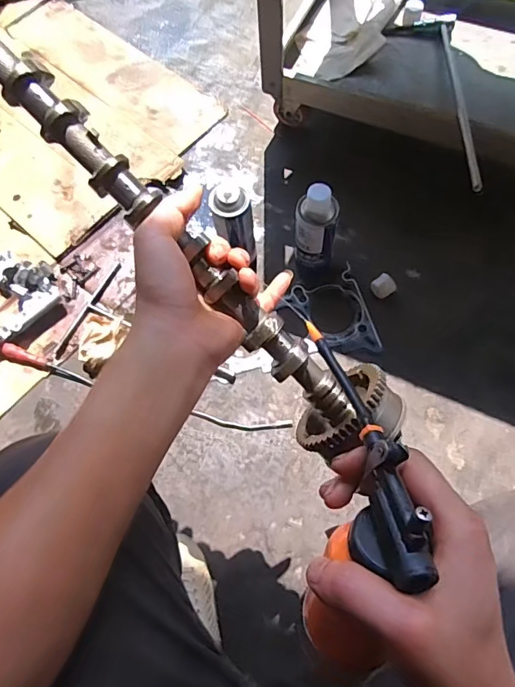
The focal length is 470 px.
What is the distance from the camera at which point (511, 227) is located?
85.3 cm

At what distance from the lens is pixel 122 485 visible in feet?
0.899

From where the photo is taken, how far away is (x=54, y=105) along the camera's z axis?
1.042 feet

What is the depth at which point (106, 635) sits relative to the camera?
29.5cm

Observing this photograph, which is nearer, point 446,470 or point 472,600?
point 472,600

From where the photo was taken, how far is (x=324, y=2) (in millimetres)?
933

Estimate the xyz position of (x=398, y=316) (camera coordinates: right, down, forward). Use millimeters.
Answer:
(245, -47, 807)

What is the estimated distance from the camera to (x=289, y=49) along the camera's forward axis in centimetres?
92.3

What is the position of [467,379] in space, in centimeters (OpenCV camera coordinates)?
(34.8, 5.9, 77.3)

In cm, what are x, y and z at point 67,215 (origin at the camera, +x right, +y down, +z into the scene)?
(-36.9, -24.8, 90.2)

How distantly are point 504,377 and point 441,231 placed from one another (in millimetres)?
305

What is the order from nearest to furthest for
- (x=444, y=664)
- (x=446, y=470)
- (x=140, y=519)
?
(x=444, y=664), (x=140, y=519), (x=446, y=470)

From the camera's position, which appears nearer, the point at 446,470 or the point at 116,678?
the point at 116,678

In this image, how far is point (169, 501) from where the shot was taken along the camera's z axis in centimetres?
72.1

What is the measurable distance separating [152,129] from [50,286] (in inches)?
15.59

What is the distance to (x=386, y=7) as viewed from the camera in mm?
909

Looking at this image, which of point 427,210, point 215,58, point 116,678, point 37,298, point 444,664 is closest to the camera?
point 444,664

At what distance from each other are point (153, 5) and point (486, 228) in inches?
37.37

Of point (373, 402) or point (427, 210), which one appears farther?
point (427, 210)

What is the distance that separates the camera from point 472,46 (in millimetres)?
892

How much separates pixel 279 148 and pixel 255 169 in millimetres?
69

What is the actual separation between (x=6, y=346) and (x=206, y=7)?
0.932 m

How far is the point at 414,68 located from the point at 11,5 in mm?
988
